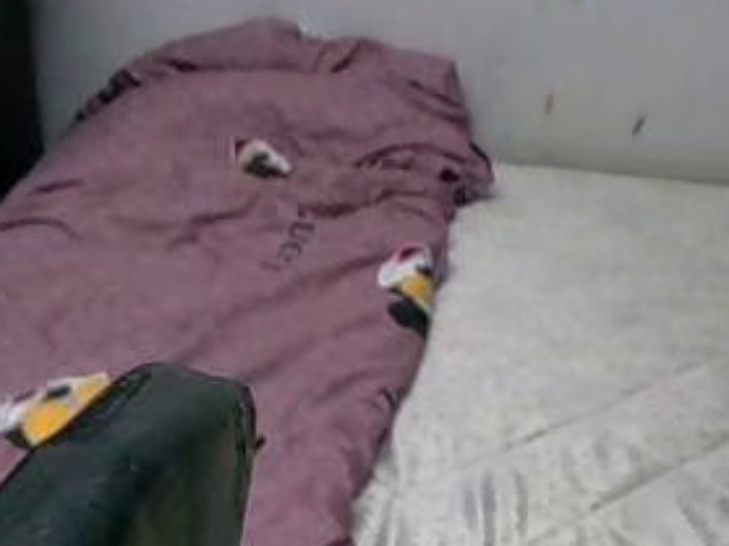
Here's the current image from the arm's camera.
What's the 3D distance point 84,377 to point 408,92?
Approx. 57.3 centimetres.
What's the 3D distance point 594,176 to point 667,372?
Approx. 47.2 centimetres.
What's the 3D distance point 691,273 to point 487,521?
Approx. 47.4 centimetres.
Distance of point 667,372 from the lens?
Approx. 88.0 centimetres.
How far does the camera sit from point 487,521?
Approx. 69.8 centimetres.
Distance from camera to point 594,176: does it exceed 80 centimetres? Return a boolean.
True
